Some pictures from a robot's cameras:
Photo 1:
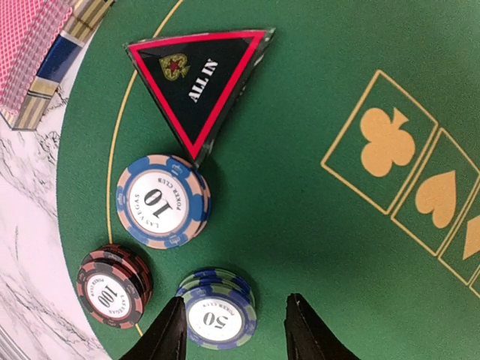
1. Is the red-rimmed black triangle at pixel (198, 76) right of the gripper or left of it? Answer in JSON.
{"result": "left"}
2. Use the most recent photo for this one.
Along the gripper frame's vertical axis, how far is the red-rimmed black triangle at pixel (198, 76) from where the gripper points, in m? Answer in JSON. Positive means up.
{"up_m": 0.081}
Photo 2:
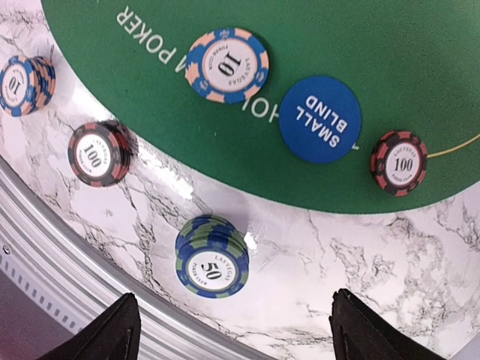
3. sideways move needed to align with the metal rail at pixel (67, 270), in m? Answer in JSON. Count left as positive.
{"left_m": 0.145}
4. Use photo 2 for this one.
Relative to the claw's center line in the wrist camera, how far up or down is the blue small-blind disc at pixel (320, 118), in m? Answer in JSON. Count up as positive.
{"up_m": 0.058}
